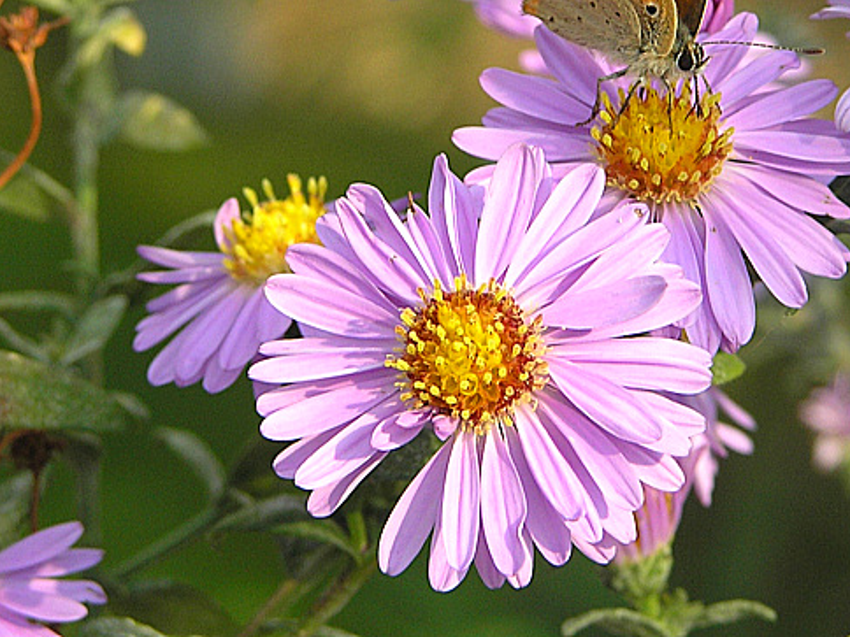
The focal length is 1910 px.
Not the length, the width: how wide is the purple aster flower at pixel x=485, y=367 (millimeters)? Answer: About 32 mm, judging by the image.
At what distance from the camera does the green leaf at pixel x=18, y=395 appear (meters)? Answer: About 0.143 m from the camera.
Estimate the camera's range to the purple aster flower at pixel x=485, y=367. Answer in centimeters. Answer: About 13.7 cm.
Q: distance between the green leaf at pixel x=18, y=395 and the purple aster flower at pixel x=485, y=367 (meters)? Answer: Roughly 0.036 m.
